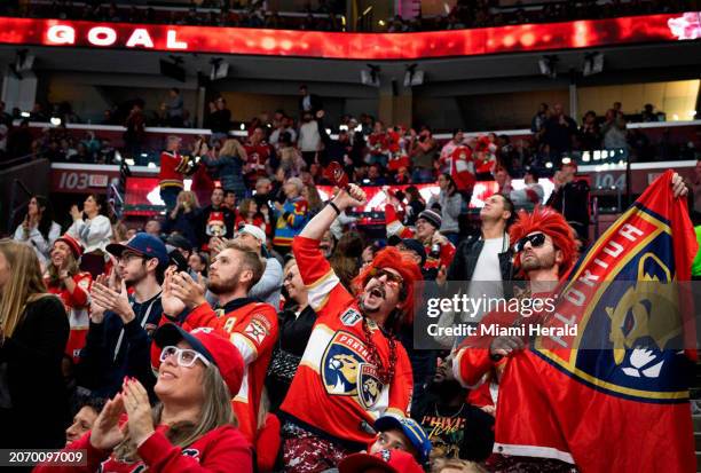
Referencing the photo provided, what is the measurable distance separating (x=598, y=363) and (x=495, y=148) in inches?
490

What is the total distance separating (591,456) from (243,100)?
1000 inches

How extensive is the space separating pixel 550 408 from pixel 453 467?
0.78 m

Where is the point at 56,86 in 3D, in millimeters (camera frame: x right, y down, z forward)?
(-9579, -4892, 26844)

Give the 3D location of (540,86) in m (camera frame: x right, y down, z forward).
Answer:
(5.88, -4.65, 25.53)

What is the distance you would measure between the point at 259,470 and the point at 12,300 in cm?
151

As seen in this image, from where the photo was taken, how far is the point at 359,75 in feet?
83.3

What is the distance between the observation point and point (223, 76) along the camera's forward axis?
80.8ft

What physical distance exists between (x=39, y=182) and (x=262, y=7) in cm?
1128

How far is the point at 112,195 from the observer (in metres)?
15.6

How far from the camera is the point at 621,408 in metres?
3.97

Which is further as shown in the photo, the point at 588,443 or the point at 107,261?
the point at 107,261

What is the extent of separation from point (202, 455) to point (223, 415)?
0.22 m

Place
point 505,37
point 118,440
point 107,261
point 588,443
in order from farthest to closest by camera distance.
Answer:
point 505,37
point 107,261
point 588,443
point 118,440

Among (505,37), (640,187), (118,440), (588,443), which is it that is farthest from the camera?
(505,37)

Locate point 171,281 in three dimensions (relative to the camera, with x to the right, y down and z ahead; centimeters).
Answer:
(-93, 23, 425)

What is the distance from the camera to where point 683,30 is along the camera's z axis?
20734 mm

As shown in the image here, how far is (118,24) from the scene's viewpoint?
23141mm

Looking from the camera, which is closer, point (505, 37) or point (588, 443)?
point (588, 443)

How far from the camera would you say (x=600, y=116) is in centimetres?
2455

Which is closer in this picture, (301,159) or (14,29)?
(301,159)

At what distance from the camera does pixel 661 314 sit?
425cm

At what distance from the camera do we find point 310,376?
443 cm
